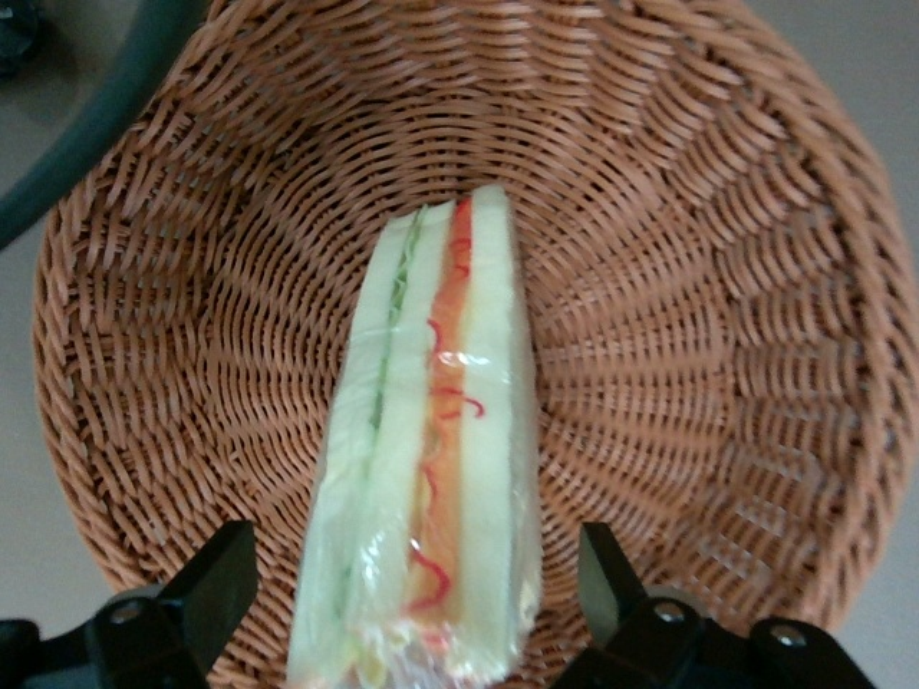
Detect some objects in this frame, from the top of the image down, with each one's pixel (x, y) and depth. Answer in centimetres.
1. brown wicker basket: [721, 289], 20.3 cm
2. wrapped sandwich: [421, 563], 12.0 cm

